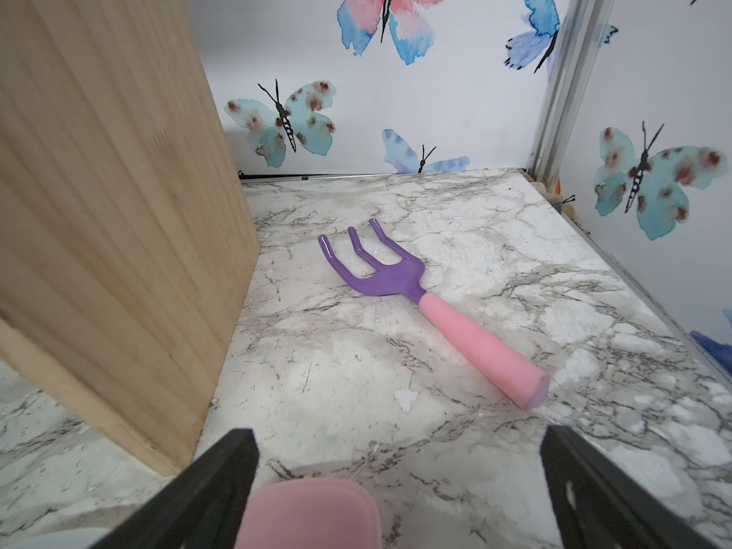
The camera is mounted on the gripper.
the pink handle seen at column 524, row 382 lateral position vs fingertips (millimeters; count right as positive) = 80
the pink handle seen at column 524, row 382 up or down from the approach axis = down
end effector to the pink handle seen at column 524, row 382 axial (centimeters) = 7.7
